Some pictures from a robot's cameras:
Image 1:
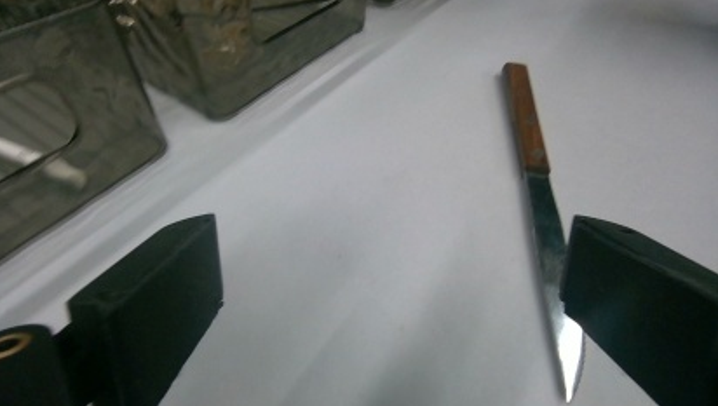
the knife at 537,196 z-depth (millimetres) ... 185
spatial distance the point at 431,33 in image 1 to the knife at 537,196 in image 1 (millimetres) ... 171
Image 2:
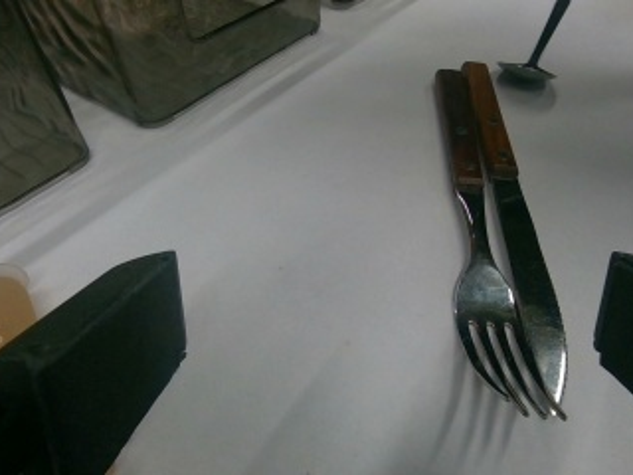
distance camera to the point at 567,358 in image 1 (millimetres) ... 140
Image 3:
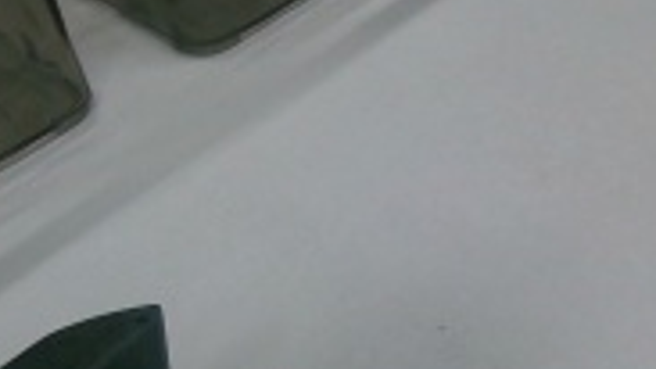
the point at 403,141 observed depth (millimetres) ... 199
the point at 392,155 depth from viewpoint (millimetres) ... 196
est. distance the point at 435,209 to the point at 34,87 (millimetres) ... 97
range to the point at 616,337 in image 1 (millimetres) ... 76
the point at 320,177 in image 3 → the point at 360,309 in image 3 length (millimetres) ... 41
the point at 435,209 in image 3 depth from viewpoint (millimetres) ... 182
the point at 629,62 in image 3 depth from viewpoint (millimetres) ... 215
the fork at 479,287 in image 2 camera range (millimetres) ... 157
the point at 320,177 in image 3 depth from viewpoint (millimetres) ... 193
